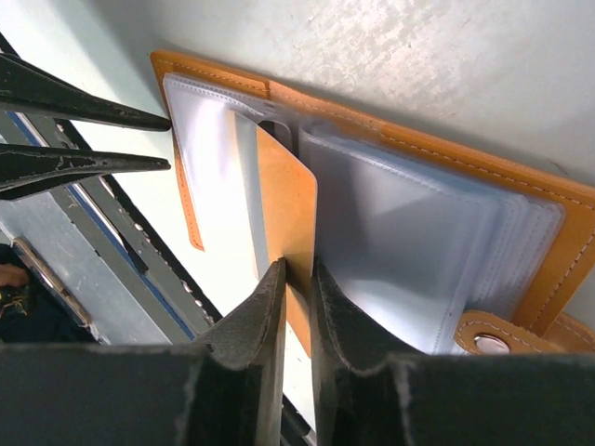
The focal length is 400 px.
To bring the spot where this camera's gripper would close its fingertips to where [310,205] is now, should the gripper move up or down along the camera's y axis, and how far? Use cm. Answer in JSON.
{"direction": "up", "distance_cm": 2.2}

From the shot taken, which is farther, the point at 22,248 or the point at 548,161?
the point at 22,248

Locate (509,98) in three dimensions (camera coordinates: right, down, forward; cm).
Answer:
(4.7, -2.8, 8.9)

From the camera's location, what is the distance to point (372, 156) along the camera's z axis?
0.107 meters

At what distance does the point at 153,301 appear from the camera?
33.9 cm

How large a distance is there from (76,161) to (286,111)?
0.081 m

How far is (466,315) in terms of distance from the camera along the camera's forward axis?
0.361 ft

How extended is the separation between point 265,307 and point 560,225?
7.2 centimetres

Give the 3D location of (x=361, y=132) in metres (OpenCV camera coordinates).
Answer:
(0.018, -0.026, 0.115)

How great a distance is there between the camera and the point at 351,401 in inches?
1.88

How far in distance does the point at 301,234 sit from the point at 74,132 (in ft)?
0.660

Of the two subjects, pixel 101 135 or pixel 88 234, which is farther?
pixel 88 234

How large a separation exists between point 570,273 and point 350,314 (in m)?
0.055

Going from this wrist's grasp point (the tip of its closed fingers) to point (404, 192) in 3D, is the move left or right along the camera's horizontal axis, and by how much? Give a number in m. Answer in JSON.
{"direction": "right", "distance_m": 0.028}

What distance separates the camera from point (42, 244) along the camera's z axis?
52.1cm

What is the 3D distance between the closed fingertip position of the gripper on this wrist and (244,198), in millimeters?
38

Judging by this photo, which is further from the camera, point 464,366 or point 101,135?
point 101,135

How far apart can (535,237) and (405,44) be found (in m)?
0.056

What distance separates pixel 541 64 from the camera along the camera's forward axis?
0.081 metres

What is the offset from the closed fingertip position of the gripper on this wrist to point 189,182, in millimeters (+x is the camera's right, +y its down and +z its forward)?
(-50, -36, 35)

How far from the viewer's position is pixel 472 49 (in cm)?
8.8

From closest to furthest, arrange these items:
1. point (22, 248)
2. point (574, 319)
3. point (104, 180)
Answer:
point (574, 319) → point (104, 180) → point (22, 248)

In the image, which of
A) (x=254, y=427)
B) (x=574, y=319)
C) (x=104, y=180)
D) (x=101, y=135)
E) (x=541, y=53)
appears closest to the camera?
(x=254, y=427)

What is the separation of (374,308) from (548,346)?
51 mm

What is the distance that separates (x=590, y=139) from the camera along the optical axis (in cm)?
8.3

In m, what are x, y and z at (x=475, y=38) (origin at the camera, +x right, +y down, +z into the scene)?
(0.039, -0.040, 0.086)

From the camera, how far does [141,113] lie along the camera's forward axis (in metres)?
0.162
